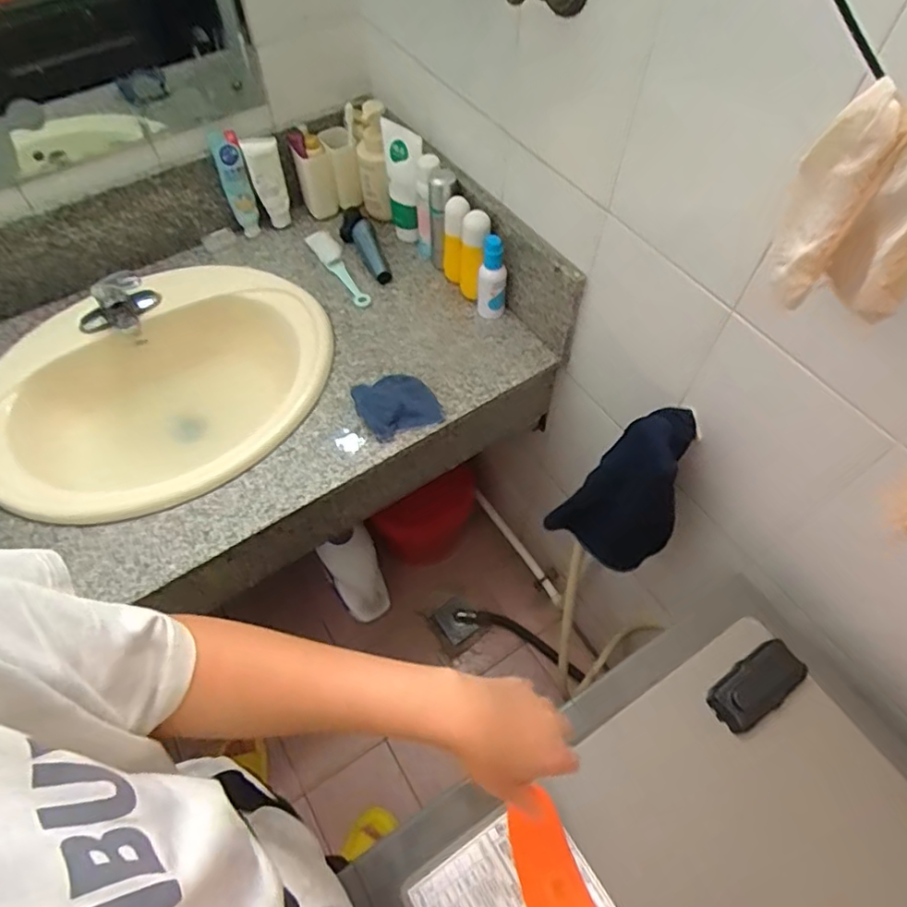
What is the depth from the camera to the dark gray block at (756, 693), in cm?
62.2
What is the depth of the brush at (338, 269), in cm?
104.3
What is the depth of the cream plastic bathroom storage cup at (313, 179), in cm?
108.3
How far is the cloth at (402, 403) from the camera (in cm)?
87.0
